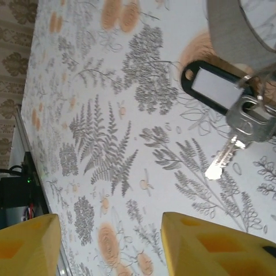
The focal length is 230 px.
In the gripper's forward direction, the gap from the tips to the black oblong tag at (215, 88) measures 65 millimeters.
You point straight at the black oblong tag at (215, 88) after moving 65 millimeters right and 41 millimeters up.
